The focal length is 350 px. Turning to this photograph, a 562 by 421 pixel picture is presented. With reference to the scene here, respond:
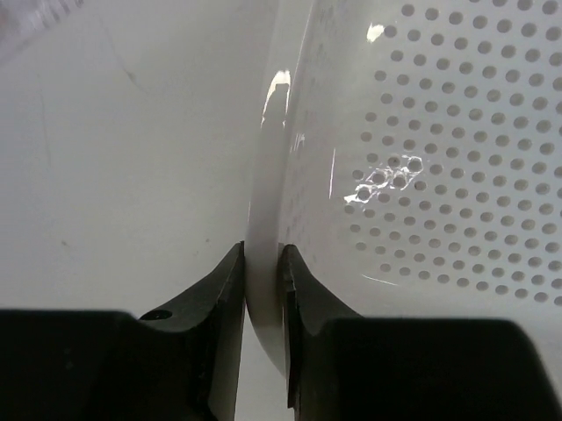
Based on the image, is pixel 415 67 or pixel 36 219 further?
pixel 36 219

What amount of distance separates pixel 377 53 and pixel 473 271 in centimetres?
16.4

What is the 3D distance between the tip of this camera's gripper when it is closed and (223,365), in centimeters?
7.6

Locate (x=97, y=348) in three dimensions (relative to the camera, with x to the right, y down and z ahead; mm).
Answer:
(-17, 13, 32)

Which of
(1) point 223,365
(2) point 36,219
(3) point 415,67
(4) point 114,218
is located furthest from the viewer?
(2) point 36,219

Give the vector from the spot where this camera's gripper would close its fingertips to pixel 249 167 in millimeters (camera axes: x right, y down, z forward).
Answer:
(-18, -54, 115)

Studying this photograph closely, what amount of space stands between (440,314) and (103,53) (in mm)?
333

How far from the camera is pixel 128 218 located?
0.302m

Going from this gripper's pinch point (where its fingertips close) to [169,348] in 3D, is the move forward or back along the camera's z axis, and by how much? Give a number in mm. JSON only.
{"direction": "back", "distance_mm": 103}

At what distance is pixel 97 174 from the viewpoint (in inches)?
11.82

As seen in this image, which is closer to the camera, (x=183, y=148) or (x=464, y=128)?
(x=464, y=128)

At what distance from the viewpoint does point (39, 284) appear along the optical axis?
347mm

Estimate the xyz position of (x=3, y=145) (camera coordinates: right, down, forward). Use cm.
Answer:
(-26.1, -6.7, 32.0)

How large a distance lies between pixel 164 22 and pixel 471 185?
0.251m

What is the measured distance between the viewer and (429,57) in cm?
21.3

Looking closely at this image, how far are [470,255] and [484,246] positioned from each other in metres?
0.011

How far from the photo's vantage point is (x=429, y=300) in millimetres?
254

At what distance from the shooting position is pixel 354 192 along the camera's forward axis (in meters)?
0.244

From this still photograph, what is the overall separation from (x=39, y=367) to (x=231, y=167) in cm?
24.3

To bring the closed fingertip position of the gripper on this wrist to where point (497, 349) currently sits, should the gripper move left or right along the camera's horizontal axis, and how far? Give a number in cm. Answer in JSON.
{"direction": "right", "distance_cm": 2.7}

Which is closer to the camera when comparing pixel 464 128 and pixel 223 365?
pixel 223 365

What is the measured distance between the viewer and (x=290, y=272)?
0.370ft

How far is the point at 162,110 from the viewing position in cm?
27.2

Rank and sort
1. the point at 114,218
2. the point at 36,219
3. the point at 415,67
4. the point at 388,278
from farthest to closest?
the point at 36,219 → the point at 114,218 → the point at 388,278 → the point at 415,67

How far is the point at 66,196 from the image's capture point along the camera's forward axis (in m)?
0.314

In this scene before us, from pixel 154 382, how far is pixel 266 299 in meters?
0.094

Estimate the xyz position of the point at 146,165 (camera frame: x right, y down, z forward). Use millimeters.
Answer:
(-113, -42, 286)
